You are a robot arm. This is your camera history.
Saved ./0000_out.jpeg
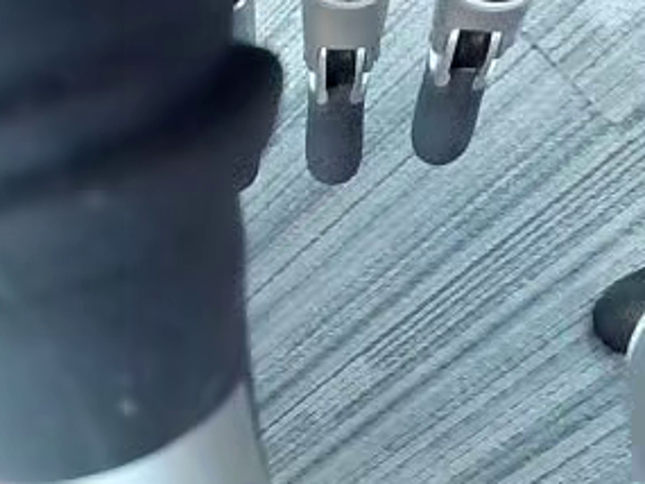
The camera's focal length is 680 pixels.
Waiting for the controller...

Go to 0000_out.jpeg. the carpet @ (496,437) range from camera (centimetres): 59.2
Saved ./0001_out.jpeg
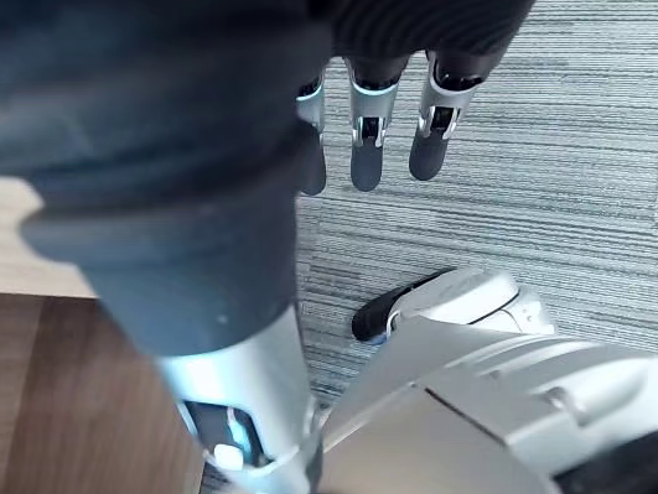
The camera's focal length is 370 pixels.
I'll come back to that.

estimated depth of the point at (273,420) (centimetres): 6.8
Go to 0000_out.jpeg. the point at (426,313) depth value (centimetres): 62.8
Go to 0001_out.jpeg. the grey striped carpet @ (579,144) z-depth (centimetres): 56.7
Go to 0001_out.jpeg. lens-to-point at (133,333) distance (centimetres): 6.0
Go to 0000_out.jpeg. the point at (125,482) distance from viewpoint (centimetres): 5.7
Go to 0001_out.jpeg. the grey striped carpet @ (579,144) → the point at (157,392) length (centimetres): 75.1
